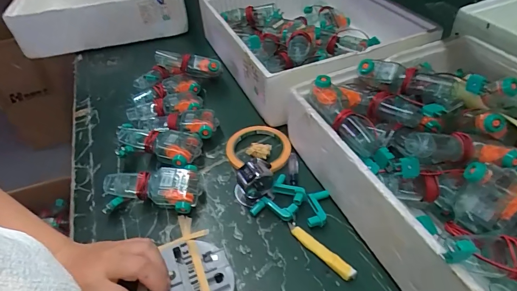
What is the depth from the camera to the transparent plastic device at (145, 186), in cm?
45.0
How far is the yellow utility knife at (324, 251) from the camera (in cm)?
39.1
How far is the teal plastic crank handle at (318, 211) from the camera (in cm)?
42.9
